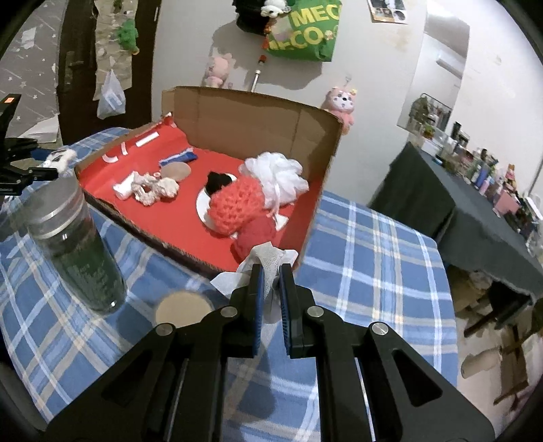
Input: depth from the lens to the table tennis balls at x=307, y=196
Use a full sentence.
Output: I can't spot any table tennis balls.
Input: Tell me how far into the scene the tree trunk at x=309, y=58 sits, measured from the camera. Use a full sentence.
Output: No tree trunk in view, so I can't say.
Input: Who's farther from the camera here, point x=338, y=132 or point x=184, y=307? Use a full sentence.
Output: Ranking point x=338, y=132 and point x=184, y=307 by depth, the farther comes out as point x=338, y=132.
